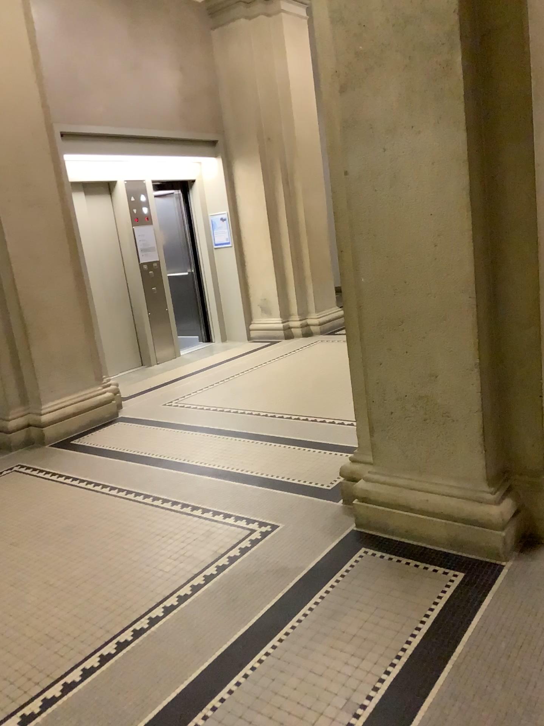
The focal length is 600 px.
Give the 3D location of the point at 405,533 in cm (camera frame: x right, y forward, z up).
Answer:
(60, 269, -80)

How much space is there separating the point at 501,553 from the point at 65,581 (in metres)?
1.90

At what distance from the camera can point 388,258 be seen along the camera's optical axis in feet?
8.34

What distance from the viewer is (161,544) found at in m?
2.94

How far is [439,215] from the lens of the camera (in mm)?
2355

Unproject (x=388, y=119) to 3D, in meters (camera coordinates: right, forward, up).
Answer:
(0.47, 2.39, 0.94)

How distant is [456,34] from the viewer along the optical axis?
2188mm

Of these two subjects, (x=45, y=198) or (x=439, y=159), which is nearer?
(x=439, y=159)

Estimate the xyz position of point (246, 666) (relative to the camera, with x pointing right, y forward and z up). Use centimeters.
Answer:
(-8, 203, -105)

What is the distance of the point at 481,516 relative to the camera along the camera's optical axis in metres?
2.49

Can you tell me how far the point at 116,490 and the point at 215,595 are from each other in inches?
56.6

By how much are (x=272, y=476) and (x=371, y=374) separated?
1.15 m

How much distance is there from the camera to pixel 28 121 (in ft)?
15.3

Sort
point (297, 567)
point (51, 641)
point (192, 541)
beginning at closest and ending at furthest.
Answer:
point (51, 641)
point (297, 567)
point (192, 541)

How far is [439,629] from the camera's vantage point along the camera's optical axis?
2084 millimetres

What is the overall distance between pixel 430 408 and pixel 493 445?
1.08ft

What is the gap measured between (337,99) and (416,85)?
0.39 meters

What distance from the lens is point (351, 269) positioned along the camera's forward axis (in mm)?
2668

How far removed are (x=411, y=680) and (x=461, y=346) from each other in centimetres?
125

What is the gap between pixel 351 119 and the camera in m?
2.50

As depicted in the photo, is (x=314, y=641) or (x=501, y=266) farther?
(x=501, y=266)

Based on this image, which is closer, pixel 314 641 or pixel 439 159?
pixel 314 641

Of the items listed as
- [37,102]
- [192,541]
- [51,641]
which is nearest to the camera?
[51,641]
